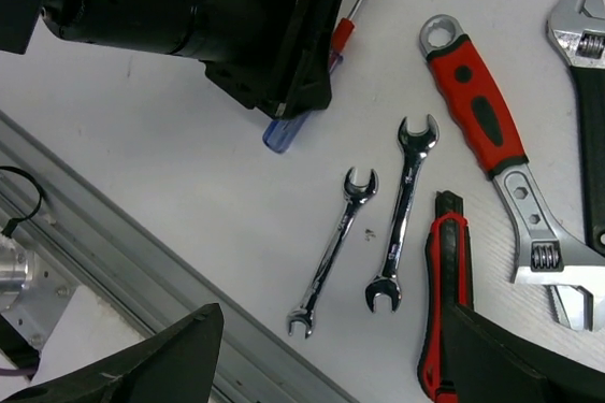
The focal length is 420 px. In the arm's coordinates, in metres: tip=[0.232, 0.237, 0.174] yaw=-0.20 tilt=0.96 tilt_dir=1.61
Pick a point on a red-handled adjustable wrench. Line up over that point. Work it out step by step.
Red-handled adjustable wrench: pixel (492, 126)
Going straight down, the gripper lands at: (408, 294)
Gap right in the image ≈ 0.064 m
Gap up in the image ≈ 0.120 m
Image right, in the arm's axes = (cos(yaw), sin(yaw)) = (cos(-0.20), sin(-0.20)) = (0.980, -0.199)
Image up, in the arm's axes = (-sin(yaw), cos(yaw)) = (0.199, 0.980)
Move = gap right × image right + gap up × image up = 0.064 × (0.980, -0.199) + 0.120 × (0.199, 0.980) = (0.087, 0.105) m
Goal = tip + move = (0.232, 0.237) + (0.087, 0.105) = (0.319, 0.342) m
Length of the move = √(0.087² + 0.105²) = 0.136 m
Lined up before moving (within 0.02 m)? 0.136 ≥ 0.02, so no
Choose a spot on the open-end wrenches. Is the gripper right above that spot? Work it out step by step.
Open-end wrenches: pixel (332, 250)
Going straight down, the gripper lands at: (408, 294)
Gap right in the image ≈ -0.061 m
Gap up in the image ≈ 0.036 m
Image right, in the arm's axes = (cos(yaw), sin(yaw)) = (cos(-0.20), sin(-0.20)) = (0.980, -0.199)
Image up, in the arm's axes = (-sin(yaw), cos(yaw)) = (0.199, 0.980)
Move = gap right × image right + gap up × image up = -0.061 × (0.980, -0.199) + 0.036 × (0.199, 0.980) = (-0.053, 0.047) m
Goal = tip + move = (0.232, 0.237) + (-0.053, 0.047) = (0.179, 0.284) m
Length of the move = √((-0.053)² + 0.047²) = 0.071 m
Lined up (within 0.02 m)? 0.071 ≥ 0.02, so no
